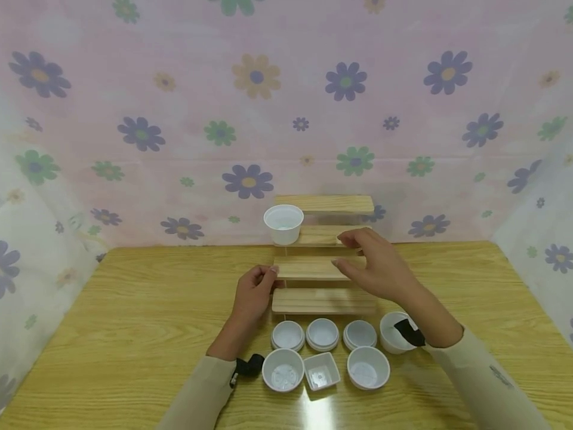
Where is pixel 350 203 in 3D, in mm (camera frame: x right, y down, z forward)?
(131, -26, 577)

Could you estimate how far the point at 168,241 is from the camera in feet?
2.409

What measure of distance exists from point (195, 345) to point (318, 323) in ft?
0.772

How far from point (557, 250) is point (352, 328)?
0.444 metres

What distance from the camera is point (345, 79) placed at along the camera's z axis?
1.400ft

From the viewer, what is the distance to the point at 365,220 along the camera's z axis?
65.1 centimetres

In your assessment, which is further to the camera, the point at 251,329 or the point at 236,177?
the point at 236,177

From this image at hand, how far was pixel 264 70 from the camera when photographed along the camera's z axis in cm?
41.7

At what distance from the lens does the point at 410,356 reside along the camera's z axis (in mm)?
552

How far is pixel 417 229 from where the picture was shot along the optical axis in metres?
0.681

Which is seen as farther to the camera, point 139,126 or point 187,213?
point 187,213

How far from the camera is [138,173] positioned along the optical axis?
0.564 meters

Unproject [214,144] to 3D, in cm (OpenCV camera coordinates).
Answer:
(-12.6, -13.7, 51.0)

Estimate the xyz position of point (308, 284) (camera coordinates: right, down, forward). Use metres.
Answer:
(0.043, 0.152, 0.560)

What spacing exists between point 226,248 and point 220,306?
175mm

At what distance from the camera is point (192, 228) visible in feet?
2.267

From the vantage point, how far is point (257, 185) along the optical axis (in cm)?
57.9

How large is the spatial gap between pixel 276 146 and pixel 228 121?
0.091 meters

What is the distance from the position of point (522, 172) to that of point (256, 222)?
1.890 ft

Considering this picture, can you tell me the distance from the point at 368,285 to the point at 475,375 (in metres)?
0.174
